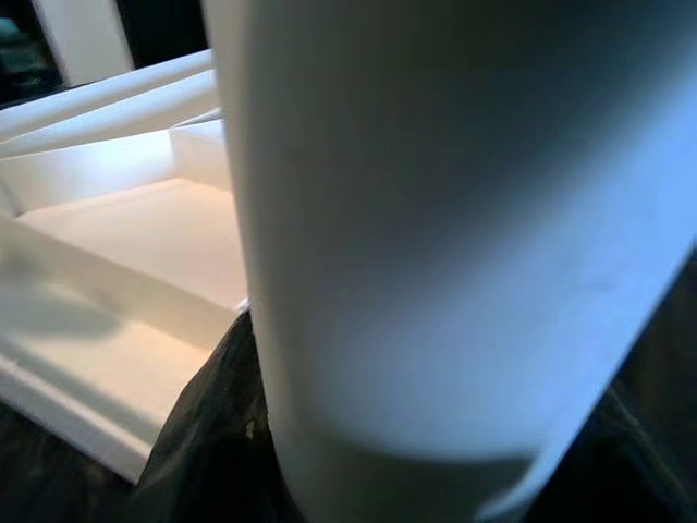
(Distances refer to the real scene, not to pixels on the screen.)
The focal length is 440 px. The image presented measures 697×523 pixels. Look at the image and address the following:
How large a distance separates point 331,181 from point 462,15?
0.78 inches

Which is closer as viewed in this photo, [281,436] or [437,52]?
[437,52]

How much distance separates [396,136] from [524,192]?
14 millimetres

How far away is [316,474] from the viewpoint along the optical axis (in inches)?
2.32

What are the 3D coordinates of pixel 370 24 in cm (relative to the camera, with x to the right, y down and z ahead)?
(0.2, -2.1, 4.0)

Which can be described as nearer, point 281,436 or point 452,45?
point 452,45

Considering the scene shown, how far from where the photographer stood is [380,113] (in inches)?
1.68

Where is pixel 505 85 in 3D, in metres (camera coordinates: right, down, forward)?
(0.015, -0.016, 0.040)

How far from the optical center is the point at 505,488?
5.6cm

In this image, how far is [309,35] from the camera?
0.138 feet

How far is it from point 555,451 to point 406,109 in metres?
0.048

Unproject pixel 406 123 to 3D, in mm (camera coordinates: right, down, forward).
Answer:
(6, -13, 42)

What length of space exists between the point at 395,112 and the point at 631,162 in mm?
25

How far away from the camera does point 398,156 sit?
44 millimetres

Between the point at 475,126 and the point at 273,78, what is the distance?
21mm

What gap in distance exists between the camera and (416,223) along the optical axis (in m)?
0.047

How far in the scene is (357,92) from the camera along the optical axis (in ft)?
0.140

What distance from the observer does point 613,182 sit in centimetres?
4.6

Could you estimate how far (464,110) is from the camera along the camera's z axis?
41mm

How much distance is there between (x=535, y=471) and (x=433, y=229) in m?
0.036
